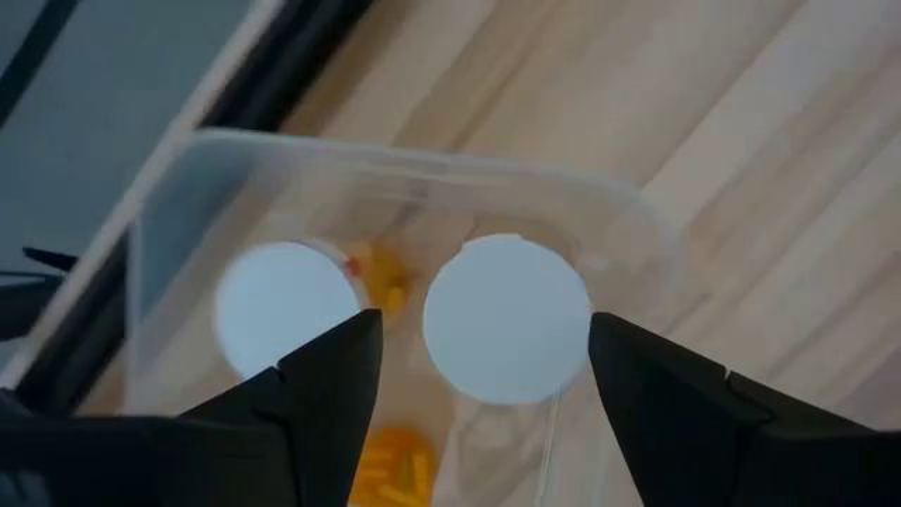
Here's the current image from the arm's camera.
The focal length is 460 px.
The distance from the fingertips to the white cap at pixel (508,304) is 1.0 centimeters.
